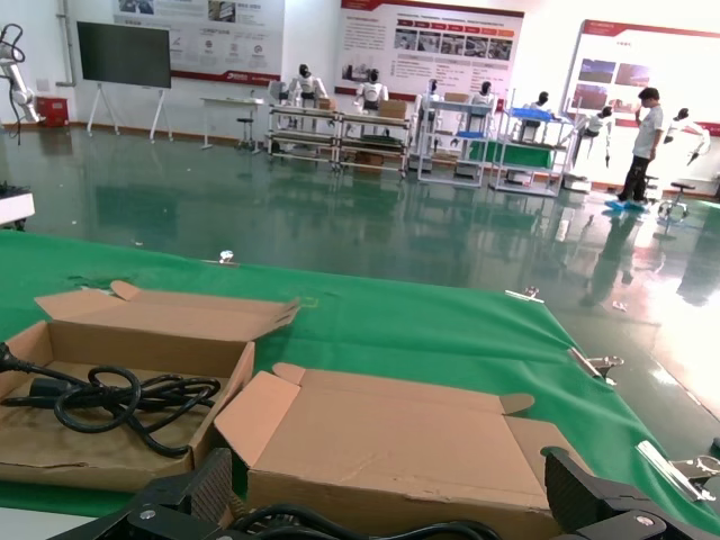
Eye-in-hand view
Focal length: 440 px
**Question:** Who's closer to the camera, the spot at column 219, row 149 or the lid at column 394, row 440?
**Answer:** lid at column 394, row 440

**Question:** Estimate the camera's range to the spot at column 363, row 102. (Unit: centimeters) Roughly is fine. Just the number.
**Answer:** 564

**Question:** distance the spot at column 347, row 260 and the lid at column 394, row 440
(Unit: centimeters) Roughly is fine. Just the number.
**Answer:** 273

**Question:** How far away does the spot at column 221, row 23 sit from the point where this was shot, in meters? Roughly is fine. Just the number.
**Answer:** 5.58

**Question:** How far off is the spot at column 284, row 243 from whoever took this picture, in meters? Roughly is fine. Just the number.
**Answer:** 3.29

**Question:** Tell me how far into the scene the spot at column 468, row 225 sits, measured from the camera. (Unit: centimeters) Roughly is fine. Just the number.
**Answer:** 420

